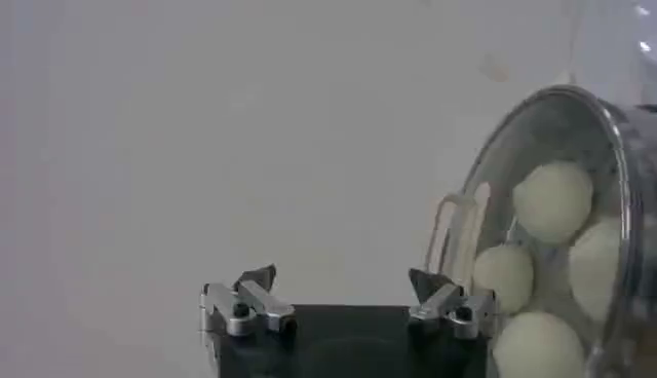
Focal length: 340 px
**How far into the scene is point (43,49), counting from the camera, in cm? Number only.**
66.2

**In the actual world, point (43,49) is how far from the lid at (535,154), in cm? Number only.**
86.7

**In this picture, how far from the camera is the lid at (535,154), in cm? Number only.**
35.3

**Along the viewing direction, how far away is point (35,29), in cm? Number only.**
66.9

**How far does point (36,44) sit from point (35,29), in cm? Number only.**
3.3

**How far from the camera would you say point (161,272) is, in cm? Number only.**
65.1

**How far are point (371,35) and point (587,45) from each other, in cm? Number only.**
41.3

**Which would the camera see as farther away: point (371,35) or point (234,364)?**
point (371,35)

